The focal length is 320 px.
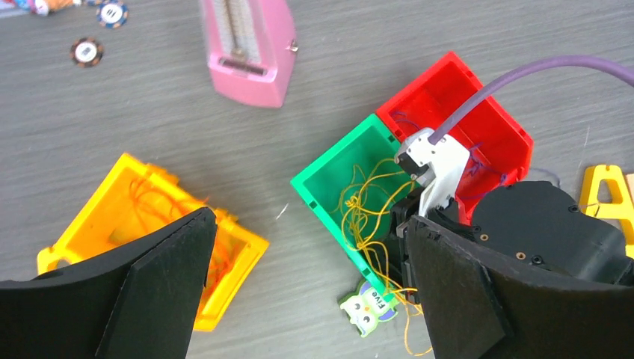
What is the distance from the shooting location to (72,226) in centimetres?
32.5

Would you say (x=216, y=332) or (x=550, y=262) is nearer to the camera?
(x=550, y=262)

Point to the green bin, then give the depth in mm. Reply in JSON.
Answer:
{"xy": [329, 161], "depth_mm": 375}

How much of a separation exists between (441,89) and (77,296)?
42.9cm

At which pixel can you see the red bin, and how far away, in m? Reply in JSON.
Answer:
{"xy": [448, 75], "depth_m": 0.385}

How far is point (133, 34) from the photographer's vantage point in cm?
43.1

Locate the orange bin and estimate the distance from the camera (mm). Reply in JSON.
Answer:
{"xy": [74, 224], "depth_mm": 325}

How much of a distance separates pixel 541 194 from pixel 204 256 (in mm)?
194

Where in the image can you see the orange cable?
(150, 203)

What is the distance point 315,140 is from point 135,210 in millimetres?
242

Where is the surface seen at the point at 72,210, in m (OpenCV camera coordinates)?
(-0.306, 0.038, 0.401)

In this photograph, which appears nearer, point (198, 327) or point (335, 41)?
point (198, 327)

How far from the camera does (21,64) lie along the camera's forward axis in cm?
41.8

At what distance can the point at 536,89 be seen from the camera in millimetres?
451

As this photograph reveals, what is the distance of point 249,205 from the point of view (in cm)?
41.3

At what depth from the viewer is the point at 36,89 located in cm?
41.6

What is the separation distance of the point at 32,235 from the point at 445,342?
490 mm

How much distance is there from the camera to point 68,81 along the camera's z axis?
1.375 ft

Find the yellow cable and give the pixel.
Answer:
(357, 217)

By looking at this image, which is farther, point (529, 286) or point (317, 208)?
point (317, 208)

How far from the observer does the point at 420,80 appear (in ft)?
1.198

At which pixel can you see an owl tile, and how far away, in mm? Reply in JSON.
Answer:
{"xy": [368, 305], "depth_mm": 397}

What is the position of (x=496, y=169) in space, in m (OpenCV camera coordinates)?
(0.232, -0.014, 0.417)
